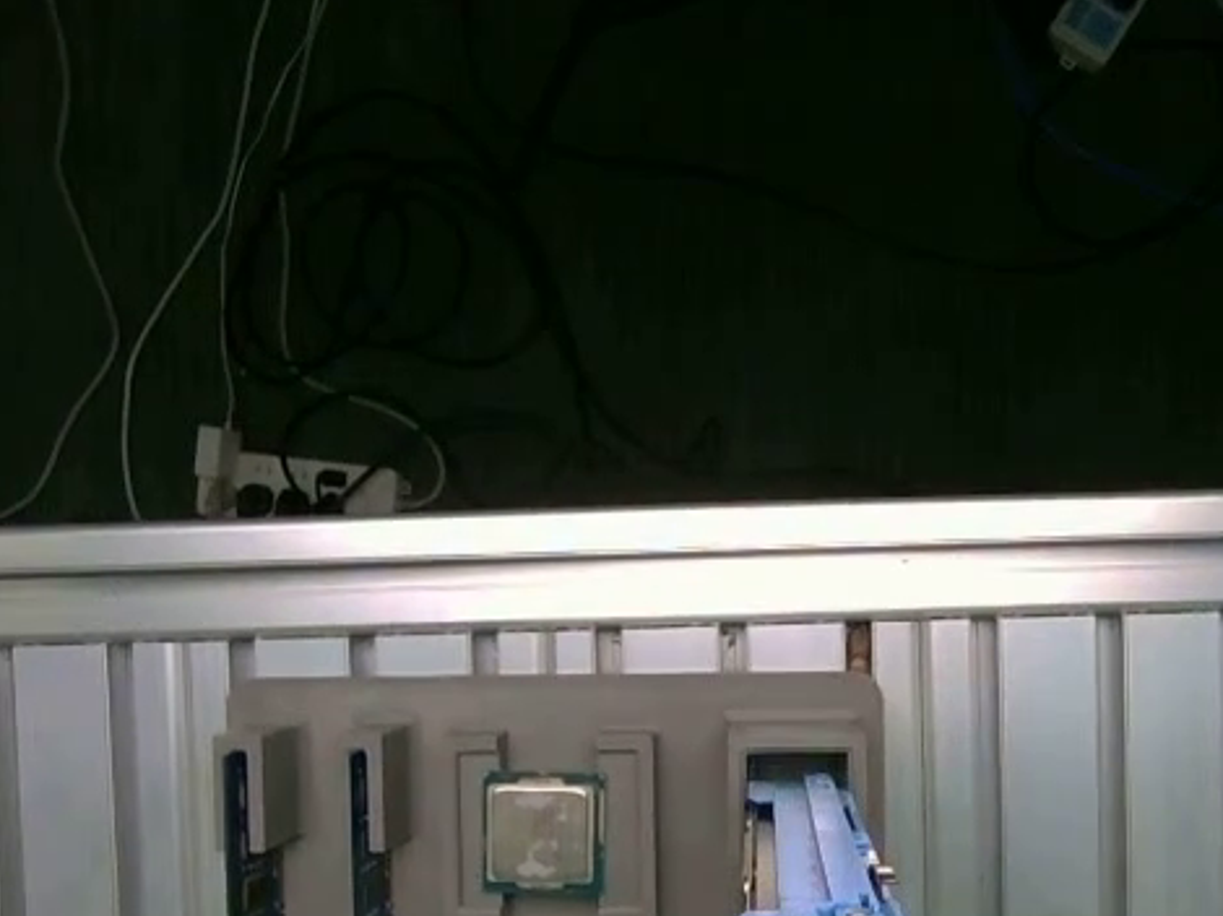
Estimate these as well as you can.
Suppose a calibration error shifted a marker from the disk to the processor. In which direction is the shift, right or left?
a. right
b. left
b.
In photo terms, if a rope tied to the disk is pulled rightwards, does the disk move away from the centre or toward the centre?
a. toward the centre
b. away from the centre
b.
